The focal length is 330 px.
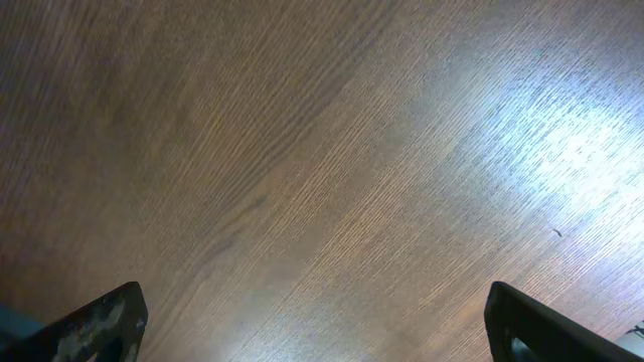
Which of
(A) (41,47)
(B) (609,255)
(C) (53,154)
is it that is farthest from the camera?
(B) (609,255)

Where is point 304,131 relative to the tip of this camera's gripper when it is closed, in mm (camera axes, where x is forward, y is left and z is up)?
(163, 11, 73)

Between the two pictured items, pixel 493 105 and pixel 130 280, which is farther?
pixel 130 280

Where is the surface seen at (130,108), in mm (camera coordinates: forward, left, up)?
(252, 147, 56)

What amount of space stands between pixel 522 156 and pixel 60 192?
1.276 ft

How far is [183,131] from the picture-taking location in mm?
258

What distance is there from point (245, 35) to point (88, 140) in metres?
0.154

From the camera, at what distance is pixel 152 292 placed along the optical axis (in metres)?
0.313

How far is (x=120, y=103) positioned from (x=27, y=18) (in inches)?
3.12

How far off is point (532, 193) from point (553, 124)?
59mm

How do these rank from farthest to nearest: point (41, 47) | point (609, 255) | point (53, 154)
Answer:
point (609, 255)
point (53, 154)
point (41, 47)

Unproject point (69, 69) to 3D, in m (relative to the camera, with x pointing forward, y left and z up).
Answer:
(0.242, 0.187, 0.083)

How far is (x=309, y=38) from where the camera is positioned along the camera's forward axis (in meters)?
0.234

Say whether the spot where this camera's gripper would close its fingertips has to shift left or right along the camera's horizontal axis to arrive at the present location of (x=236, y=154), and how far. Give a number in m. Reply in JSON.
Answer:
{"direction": "left", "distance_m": 0.066}

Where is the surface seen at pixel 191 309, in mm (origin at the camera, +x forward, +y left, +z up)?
(320, 126, -128)

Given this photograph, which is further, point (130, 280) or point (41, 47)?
point (130, 280)

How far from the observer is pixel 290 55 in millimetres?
238

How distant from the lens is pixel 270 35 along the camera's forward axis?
234 mm

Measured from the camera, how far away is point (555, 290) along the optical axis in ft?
1.019

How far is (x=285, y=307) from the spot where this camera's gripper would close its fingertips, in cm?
24.4

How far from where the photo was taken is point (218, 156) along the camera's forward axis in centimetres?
26.5

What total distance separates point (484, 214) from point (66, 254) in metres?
0.380

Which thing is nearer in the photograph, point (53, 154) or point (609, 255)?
point (53, 154)

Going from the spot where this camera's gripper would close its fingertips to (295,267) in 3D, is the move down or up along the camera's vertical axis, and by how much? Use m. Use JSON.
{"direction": "down", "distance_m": 0.047}

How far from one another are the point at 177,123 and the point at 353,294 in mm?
219

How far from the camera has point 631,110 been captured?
0.822ft

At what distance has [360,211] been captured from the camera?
0.925 feet
